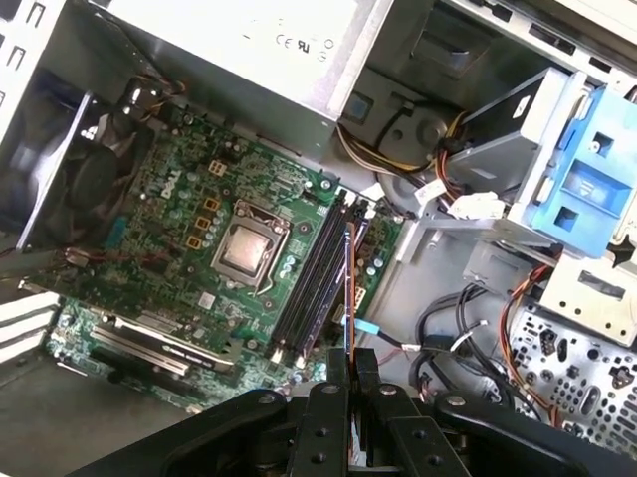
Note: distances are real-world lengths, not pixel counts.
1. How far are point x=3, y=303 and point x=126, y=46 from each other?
around 190 millimetres
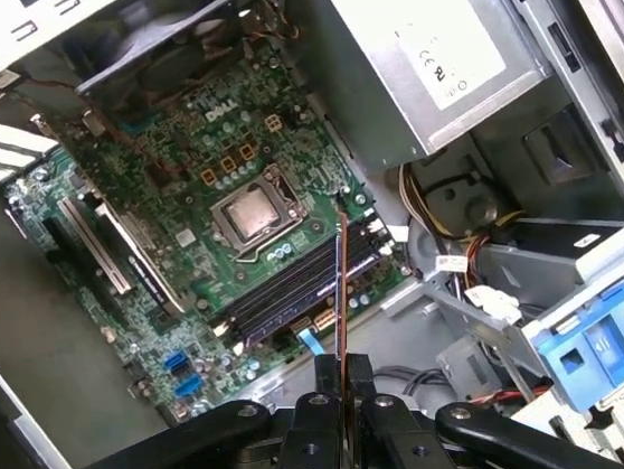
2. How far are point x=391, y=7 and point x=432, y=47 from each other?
around 29 millimetres
